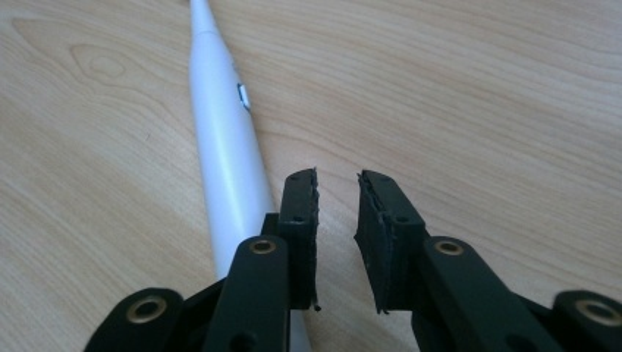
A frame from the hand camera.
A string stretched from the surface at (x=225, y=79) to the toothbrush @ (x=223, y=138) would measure three centimetres.
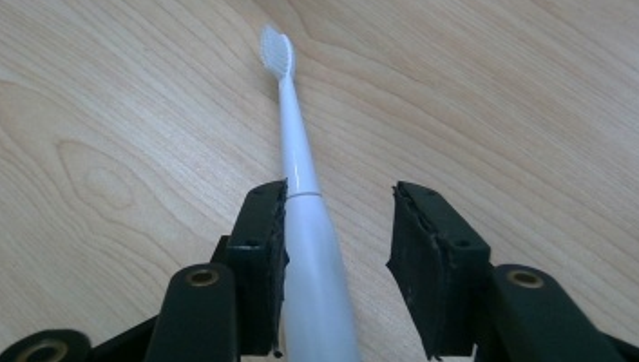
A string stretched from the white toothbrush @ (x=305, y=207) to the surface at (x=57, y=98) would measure thirteen centimetres.
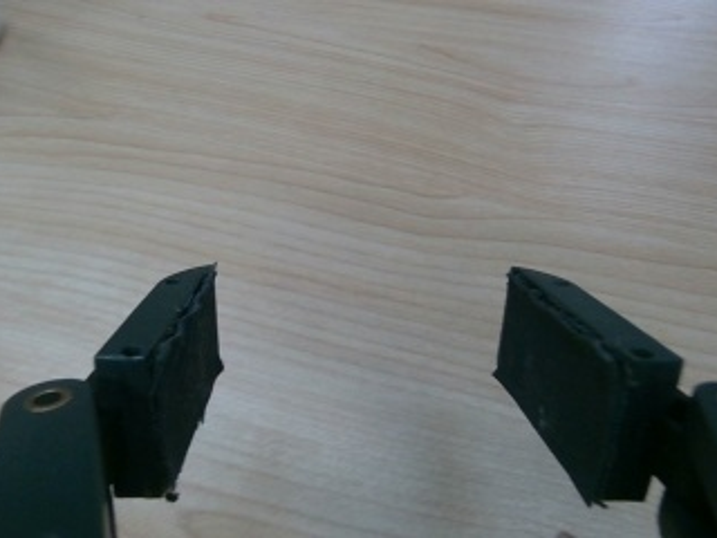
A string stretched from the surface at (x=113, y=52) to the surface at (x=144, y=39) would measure two centimetres.
